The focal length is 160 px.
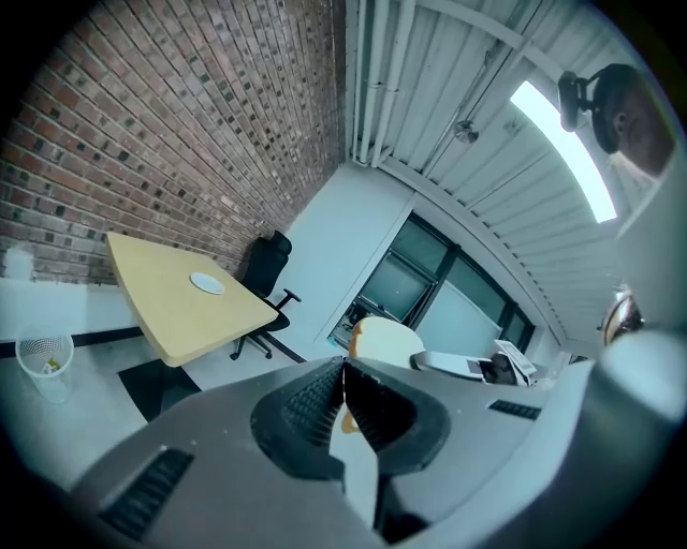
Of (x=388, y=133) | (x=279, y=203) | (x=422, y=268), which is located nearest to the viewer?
(x=279, y=203)

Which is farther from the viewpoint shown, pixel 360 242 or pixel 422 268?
pixel 422 268

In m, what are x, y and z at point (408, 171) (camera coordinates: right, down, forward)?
(0.932, -1.505, 1.985)

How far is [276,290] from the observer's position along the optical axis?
1896mm

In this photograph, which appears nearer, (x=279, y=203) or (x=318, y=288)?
(x=279, y=203)

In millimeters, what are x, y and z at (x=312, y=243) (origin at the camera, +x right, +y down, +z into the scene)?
(-373, -397, 1959)

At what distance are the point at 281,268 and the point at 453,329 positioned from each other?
274.1cm

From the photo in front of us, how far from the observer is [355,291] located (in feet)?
6.323

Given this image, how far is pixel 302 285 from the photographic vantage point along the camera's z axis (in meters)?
1.912

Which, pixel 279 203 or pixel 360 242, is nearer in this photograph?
pixel 279 203

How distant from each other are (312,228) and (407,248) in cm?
148.6

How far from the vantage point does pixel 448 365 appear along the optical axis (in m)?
0.145

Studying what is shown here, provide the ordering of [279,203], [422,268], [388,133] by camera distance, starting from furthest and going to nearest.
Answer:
1. [422,268]
2. [388,133]
3. [279,203]

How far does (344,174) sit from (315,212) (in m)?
0.729

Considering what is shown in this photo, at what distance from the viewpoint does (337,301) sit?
1917 millimetres

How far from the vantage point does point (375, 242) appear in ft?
6.491

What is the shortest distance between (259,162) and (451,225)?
2521mm

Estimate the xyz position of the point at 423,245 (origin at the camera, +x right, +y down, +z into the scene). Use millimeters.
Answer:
(1310, -507, 2460)

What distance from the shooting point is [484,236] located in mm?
1946

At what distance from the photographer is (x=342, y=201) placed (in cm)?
202.3

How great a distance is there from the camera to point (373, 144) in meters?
1.775

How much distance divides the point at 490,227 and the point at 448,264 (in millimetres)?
895

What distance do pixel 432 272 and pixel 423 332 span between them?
92.9cm
